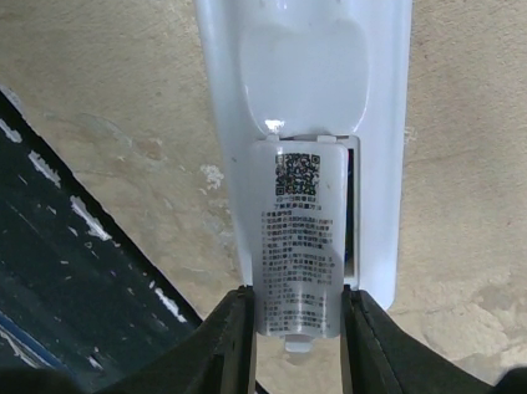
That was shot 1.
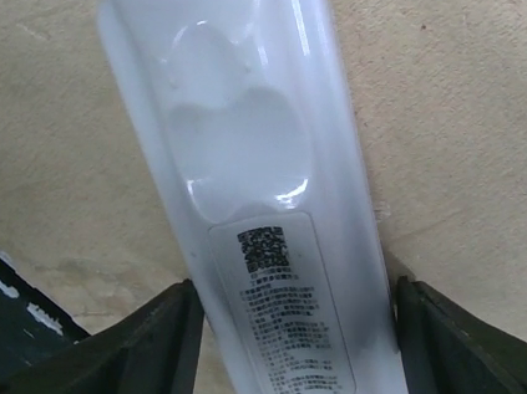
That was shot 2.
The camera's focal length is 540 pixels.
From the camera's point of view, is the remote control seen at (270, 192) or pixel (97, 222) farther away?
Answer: pixel (97, 222)
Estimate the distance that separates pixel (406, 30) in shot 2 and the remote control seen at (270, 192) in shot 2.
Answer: 48mm
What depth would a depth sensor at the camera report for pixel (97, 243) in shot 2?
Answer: 160mm
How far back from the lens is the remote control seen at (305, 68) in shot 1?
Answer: 117mm
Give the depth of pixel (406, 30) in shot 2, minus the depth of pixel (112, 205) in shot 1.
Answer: -58mm
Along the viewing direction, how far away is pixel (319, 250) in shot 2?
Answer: 124mm
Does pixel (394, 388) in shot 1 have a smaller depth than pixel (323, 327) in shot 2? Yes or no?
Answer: yes
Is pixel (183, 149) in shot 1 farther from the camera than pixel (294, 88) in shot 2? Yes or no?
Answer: yes
